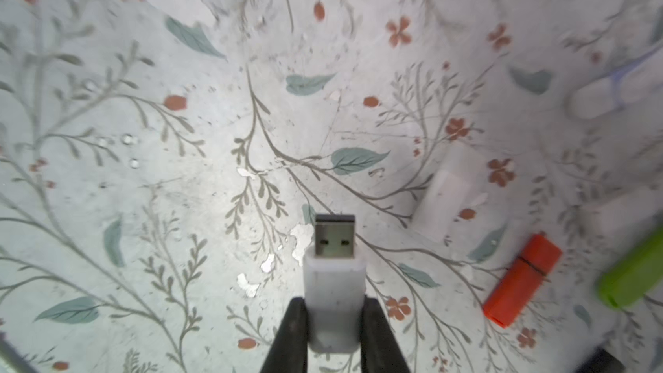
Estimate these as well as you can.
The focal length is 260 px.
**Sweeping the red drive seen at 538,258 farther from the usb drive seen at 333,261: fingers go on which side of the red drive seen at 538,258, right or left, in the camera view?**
left

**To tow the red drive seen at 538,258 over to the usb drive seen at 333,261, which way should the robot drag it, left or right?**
left

